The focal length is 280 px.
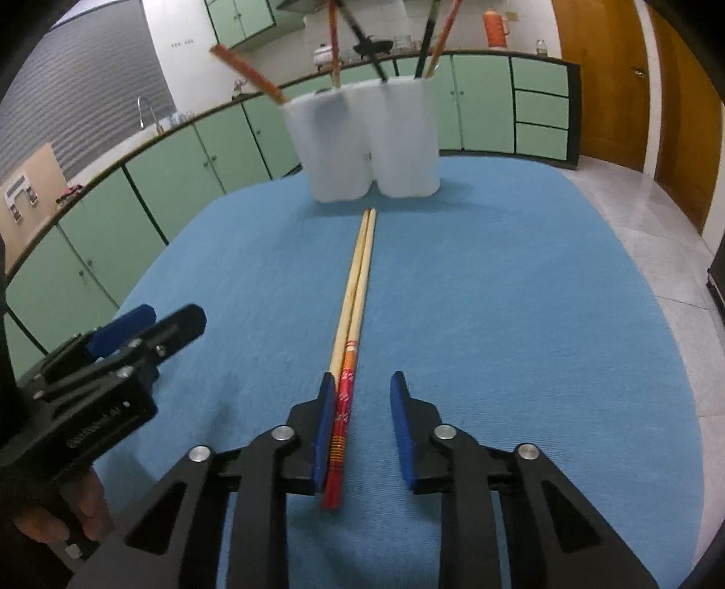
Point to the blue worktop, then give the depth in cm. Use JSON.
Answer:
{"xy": [521, 295], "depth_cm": 15.5}

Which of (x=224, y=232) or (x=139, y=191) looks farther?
(x=139, y=191)

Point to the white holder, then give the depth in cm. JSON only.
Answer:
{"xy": [367, 141], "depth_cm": 23.2}

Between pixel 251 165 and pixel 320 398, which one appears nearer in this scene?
pixel 320 398

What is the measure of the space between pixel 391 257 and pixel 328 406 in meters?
0.136

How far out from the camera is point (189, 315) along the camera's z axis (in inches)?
5.05

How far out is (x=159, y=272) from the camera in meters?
0.306

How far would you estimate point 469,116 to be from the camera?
1378mm

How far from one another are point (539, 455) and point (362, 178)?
0.919ft

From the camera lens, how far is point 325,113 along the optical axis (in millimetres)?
208

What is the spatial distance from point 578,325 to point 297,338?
0.176m

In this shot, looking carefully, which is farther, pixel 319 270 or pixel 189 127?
pixel 189 127

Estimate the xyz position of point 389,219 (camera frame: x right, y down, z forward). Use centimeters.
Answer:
(2.4, -8.1, 24.5)

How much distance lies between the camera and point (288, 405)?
141 millimetres

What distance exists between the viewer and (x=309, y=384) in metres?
0.148

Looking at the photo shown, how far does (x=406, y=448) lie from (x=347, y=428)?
56 mm

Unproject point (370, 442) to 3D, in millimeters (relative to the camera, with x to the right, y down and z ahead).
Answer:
(4, 62, 119)

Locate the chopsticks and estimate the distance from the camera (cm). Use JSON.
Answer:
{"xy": [355, 319], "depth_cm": 16.6}

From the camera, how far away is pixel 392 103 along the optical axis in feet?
0.619

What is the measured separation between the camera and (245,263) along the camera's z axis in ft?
0.830
